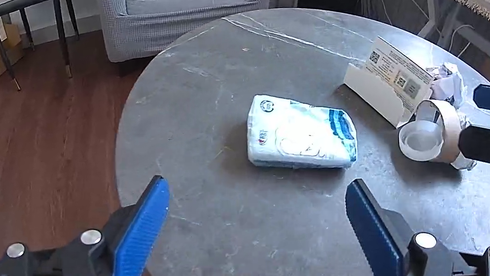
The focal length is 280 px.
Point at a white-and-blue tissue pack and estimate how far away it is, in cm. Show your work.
Pixel: (300, 139)
Edges: (246, 129), (356, 136)
Apparent size = sqrt((356 - 246)**2 + (136 - 129)**2) = 110 px
True size ~ 7.9 cm
Distance from the camera = focal length * true size / apparent size = 280 * 7.9 / 110 = 20.1 cm
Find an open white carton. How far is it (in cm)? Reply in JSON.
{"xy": [389, 78], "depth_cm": 25.0}
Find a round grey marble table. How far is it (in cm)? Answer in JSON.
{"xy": [258, 262], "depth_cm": 13.8}
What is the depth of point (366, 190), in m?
0.10
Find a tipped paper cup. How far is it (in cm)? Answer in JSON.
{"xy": [426, 134], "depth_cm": 20.7}
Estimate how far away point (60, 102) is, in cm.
95.7
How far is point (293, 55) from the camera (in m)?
0.31
